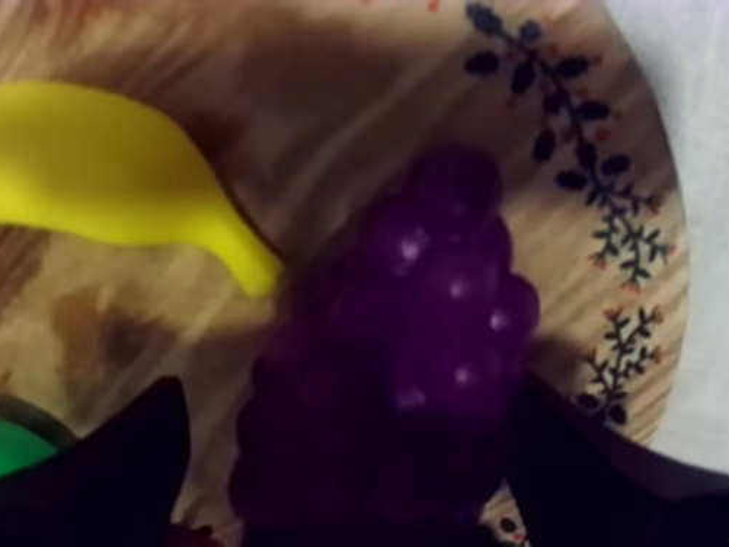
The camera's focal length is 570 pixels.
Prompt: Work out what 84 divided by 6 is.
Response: 84 divided by 6 is 14.

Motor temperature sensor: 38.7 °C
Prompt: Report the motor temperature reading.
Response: The motor temperature is 38.7 °C.

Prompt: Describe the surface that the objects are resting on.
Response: They are on a round, wood-patterned surface decorated with dark leafy sprigs.

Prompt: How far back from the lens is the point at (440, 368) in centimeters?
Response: 10.3

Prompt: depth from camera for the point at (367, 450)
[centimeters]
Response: 10.8

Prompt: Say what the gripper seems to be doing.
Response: It seems to be reaching for or grasping a bunch of toy grapes.

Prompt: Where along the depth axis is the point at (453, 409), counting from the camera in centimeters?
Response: 10.5

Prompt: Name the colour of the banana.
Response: The banana is yellow.

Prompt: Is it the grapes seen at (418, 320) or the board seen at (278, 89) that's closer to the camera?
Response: grapes

